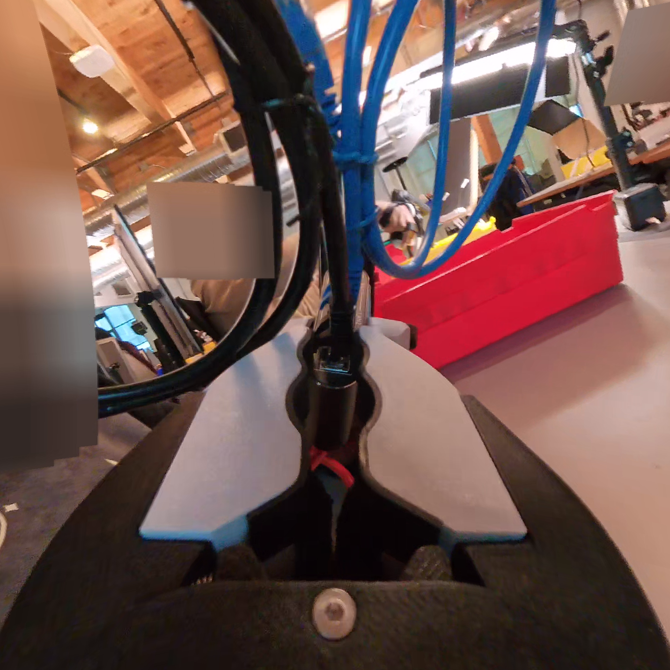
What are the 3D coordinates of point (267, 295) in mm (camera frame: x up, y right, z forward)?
(11, -19, 107)

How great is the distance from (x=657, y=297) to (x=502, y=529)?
0.42 m

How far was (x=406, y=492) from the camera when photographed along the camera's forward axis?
6.9 centimetres

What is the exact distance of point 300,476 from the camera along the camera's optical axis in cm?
7.2

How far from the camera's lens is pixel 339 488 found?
26.6 cm

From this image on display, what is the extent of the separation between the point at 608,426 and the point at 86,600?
273mm

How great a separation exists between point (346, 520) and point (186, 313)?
1015mm

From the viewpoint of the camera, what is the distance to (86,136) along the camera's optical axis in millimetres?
4290

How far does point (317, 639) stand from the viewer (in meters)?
0.04

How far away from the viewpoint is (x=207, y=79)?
4.43 m

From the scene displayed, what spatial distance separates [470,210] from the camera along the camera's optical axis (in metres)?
1.18

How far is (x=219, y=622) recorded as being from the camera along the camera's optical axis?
0.154 feet

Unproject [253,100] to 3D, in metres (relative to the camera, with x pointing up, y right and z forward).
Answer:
(0.048, -0.017, 0.080)

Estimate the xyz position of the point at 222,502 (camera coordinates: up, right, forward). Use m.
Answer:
(-0.030, -0.020, 0.066)

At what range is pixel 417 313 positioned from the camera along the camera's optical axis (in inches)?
16.66

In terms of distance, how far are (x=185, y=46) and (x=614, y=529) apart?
4713mm

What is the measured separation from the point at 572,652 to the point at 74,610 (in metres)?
0.07
